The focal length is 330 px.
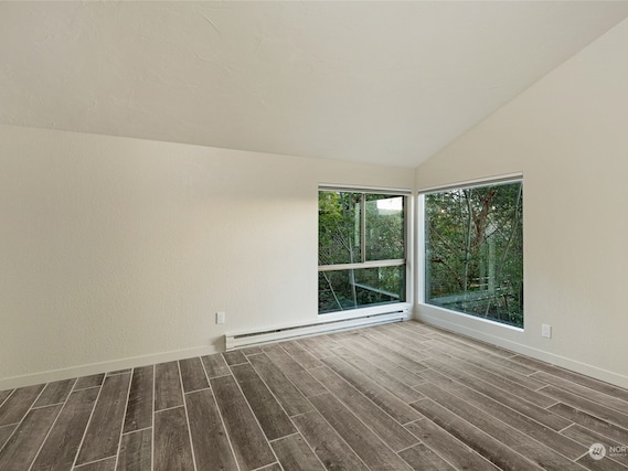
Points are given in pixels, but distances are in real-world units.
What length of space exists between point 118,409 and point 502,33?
12.8 feet

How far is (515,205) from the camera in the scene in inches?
133

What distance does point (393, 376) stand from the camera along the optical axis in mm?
2742

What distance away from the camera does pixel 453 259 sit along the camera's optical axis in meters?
4.10

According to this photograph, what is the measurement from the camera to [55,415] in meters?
2.25

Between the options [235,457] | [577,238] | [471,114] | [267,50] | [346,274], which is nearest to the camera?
[235,457]

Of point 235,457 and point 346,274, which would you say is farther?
point 346,274

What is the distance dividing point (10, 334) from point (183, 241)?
1.48m

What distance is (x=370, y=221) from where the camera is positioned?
436 centimetres

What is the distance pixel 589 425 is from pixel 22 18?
4.19 metres

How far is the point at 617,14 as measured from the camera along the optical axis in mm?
2424

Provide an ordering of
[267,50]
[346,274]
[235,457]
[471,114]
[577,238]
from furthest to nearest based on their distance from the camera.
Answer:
[346,274] → [471,114] → [577,238] → [267,50] → [235,457]

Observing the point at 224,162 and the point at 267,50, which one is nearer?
the point at 267,50

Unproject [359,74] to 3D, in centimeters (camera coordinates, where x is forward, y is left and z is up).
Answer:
(264, -37, 131)

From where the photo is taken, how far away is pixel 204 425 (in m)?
2.10

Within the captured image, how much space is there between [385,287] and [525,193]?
2051 mm

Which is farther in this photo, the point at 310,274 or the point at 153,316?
the point at 310,274

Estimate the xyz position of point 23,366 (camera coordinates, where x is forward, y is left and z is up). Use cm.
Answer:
(266, 235, -106)

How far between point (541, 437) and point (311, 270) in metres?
2.51

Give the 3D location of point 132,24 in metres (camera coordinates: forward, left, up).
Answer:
(2.00, 1.10, 1.29)

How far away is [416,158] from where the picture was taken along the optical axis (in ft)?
13.8

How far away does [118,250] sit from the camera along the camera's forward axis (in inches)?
116

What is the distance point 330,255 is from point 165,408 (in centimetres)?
237
